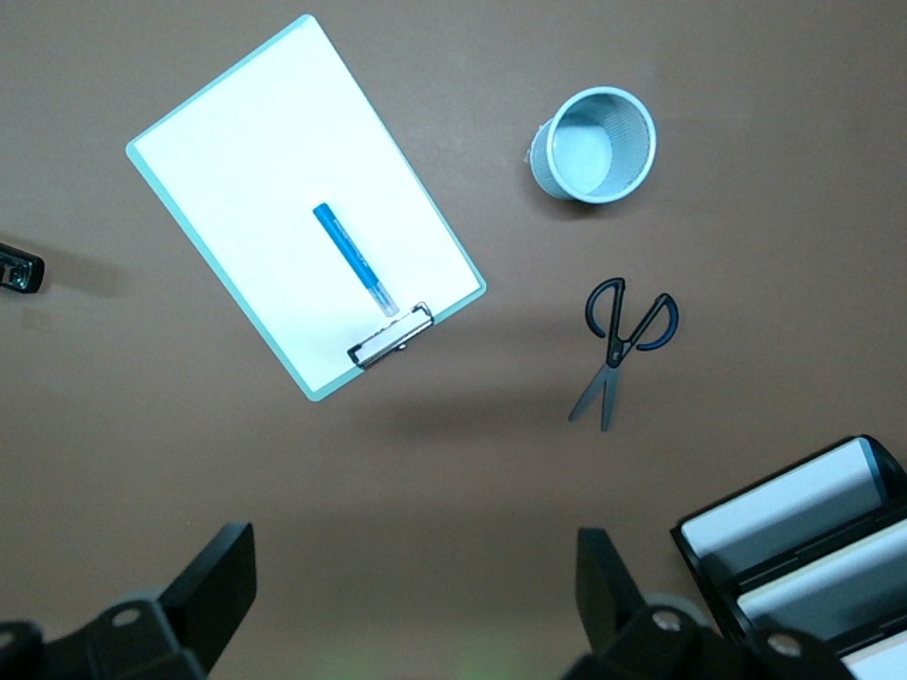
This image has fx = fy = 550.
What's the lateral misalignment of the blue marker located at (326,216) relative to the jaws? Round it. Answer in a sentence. It's 4 in left.
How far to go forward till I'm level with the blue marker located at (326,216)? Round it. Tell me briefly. Approximately 15 in.
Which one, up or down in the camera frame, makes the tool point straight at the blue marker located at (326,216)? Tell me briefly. Up, toward the blue marker located at (326,216).
